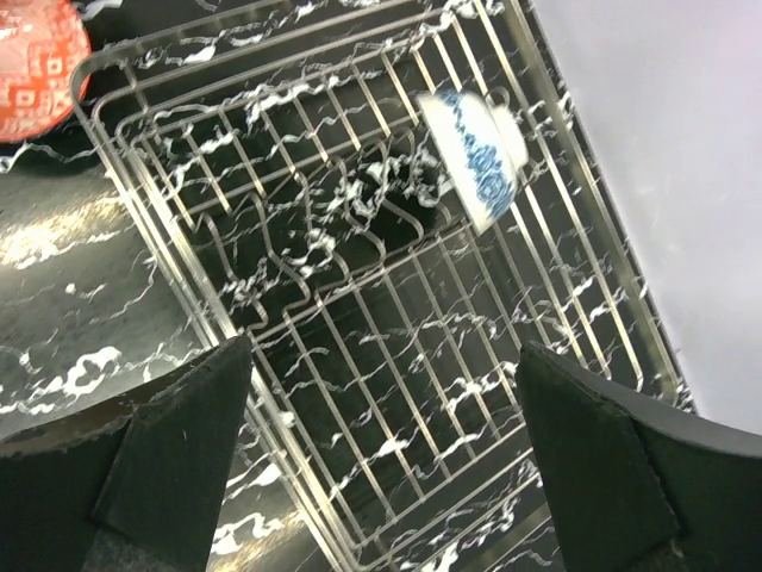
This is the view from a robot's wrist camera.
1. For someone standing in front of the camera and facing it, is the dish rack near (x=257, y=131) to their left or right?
right
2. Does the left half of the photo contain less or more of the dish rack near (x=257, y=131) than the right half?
more
